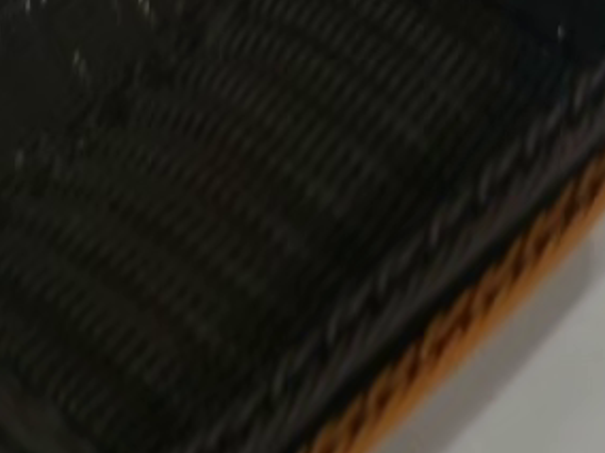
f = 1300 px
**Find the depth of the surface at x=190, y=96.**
around 0.521 meters

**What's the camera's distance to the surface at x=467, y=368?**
around 0.496 meters

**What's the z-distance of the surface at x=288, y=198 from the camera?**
around 0.500 meters

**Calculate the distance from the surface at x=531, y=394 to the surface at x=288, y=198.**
around 0.116 meters

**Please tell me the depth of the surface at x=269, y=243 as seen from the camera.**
around 0.489 meters

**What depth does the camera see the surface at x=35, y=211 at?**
around 0.490 meters

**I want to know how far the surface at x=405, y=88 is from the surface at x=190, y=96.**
around 0.085 meters

